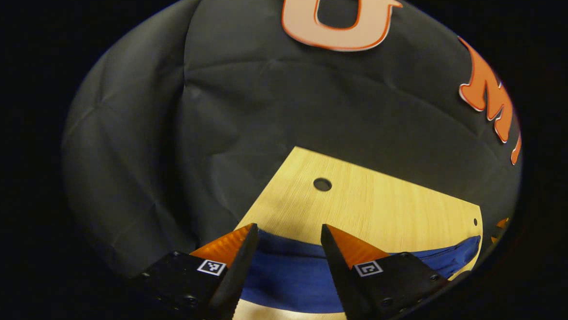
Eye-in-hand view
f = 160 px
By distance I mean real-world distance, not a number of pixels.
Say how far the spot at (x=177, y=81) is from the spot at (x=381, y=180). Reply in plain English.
974 mm or so.
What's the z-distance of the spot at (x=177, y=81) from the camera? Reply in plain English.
437 mm, roughly.
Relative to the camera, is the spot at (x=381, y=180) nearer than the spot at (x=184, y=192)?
Yes
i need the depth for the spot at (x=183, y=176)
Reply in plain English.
It's 696 mm away.
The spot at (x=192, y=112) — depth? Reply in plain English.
Approximately 547 mm.
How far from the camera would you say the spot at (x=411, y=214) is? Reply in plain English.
About 404 mm.
